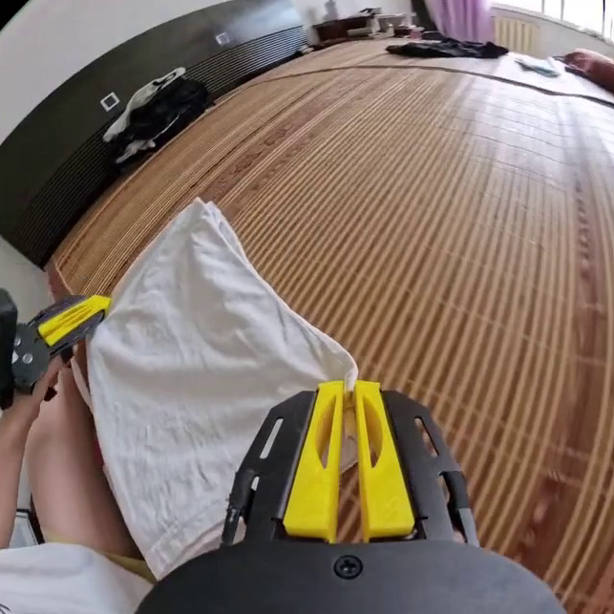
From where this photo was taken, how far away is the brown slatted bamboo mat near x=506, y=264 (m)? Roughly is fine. It's 0.26 m away.
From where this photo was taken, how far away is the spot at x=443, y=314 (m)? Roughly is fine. It's 0.26 m away.
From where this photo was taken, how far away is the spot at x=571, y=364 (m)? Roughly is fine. It's 0.18 m away.
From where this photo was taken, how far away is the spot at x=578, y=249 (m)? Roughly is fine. It's 0.23 m away.
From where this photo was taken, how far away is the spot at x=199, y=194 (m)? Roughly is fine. It's 0.58 m away.
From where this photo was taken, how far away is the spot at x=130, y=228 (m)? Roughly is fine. It's 0.64 m away.
